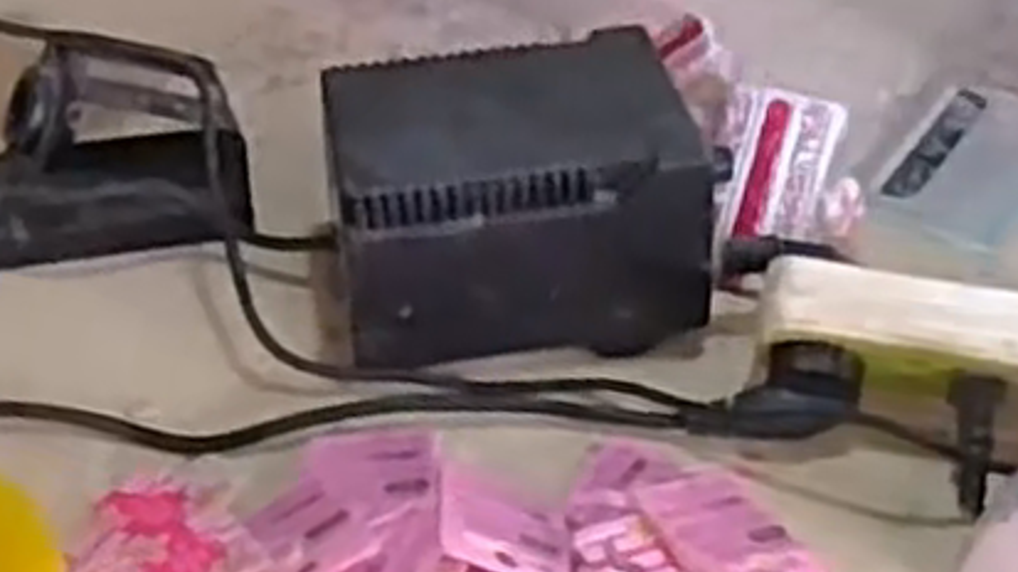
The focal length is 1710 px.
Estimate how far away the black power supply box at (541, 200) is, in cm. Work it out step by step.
Endpoints: (329, 197), (715, 197)
Actual size ≈ 15.2 cm
Size in the image = 715 − 329 = 386 px
Depth = focal length × actual size ÷ size in the image = 1710 × 15.2 ÷ 386 = 67.3 cm
